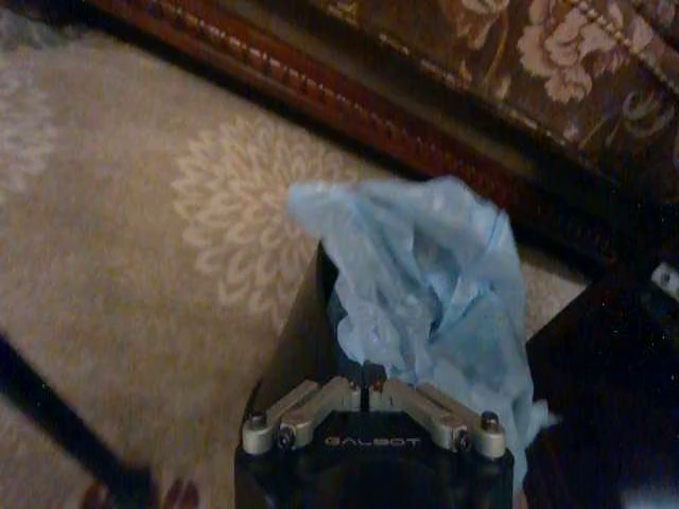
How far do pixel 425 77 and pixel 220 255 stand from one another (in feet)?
1.631

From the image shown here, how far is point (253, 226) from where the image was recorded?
633 millimetres

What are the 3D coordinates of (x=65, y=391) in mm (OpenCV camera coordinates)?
(-320, 115, 390)

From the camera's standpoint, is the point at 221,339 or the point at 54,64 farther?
the point at 54,64

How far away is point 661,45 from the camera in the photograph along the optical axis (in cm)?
69.5

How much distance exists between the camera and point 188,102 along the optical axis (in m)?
0.721

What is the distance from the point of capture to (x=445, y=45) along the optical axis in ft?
1.978

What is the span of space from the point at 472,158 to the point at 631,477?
1.831 ft

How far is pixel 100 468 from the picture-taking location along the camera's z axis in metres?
0.309

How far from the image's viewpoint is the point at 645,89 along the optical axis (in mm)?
692

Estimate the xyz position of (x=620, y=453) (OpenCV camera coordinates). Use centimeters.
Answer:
(41.0, 22.0, 51.2)

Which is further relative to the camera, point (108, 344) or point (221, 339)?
point (221, 339)

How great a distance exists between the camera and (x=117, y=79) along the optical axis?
66.3 cm

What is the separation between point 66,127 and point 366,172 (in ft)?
1.988

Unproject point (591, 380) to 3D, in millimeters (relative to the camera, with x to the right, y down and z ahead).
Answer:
(406, 152, 565)

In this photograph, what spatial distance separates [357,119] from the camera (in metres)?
0.765

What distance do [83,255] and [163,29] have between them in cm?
36.1

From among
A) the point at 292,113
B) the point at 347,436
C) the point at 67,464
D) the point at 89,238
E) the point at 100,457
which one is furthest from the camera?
the point at 292,113

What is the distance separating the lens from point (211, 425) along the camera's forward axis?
44.0 cm

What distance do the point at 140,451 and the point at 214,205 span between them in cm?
32.7

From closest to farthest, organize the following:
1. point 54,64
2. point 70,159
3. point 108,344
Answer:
point 108,344 < point 70,159 < point 54,64

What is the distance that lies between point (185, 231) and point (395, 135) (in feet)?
1.559

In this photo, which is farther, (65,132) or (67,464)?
(65,132)
